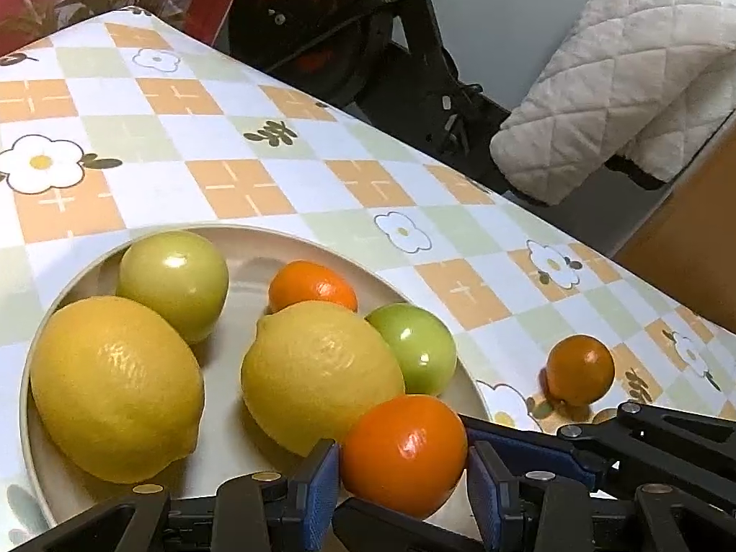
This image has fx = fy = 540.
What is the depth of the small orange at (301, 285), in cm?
25.0
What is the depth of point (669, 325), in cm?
50.3
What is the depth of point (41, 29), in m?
0.60
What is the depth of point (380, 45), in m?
1.07
